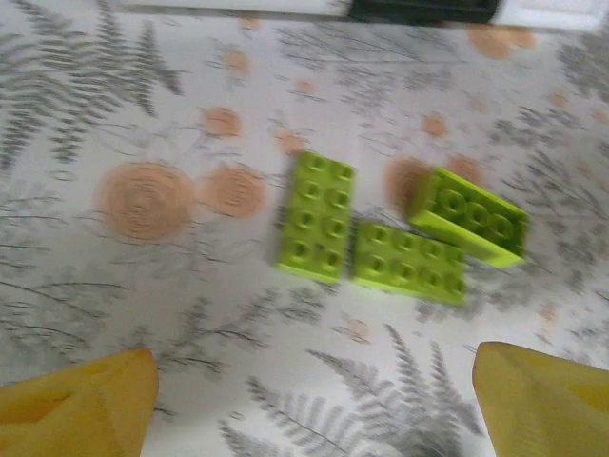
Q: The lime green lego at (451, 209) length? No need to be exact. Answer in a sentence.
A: The physical length of the lime green lego at (451, 209) comes to roughly 3 inches.
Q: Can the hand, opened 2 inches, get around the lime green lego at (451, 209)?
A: yes
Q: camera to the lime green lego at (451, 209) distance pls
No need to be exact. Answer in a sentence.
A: In this image, the depth of the lime green lego at (451, 209) is roughly 8 inches.
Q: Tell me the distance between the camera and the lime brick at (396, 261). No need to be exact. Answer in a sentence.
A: The lime brick at (396, 261) lies at roughly 7 inches from the camera.
